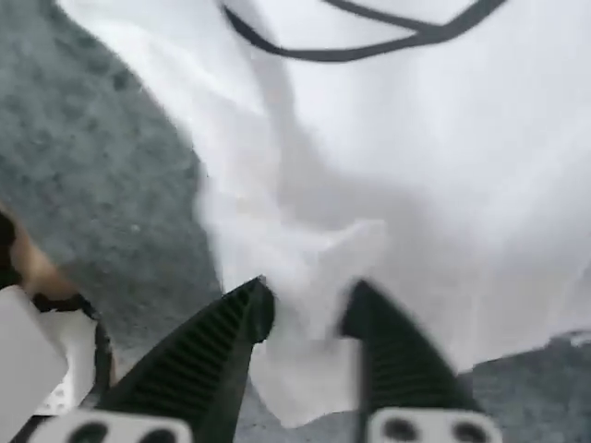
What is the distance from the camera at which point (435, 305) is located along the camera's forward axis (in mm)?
142

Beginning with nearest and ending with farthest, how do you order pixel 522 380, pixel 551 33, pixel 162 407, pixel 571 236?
1. pixel 162 407
2. pixel 551 33
3. pixel 571 236
4. pixel 522 380

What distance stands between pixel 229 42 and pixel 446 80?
0.061 metres

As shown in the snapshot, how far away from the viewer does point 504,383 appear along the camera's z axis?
16.2cm

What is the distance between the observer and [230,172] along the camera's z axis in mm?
139

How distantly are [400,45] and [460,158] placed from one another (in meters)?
0.037

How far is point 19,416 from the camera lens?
14.8 cm

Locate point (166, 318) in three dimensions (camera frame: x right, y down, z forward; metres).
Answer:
(-0.052, 0.042, 0.175)

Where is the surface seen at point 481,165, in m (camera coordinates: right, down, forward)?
(0.056, -0.015, 0.124)

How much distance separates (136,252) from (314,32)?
103 mm

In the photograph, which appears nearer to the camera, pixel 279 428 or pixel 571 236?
pixel 571 236

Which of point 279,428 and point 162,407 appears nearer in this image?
point 162,407

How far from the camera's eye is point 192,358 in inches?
3.71

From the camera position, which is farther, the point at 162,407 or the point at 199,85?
the point at 199,85

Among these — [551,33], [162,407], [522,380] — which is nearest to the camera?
[162,407]

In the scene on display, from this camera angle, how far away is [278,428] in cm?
19.7

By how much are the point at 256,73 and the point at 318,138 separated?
0.026 metres

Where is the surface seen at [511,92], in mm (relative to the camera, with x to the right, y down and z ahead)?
(59, -34, 113)

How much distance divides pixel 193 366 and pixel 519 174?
10.4 cm

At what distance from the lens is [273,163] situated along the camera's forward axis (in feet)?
0.442

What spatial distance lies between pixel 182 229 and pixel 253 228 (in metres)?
0.027

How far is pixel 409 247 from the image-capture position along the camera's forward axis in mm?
137

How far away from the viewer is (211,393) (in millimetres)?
86
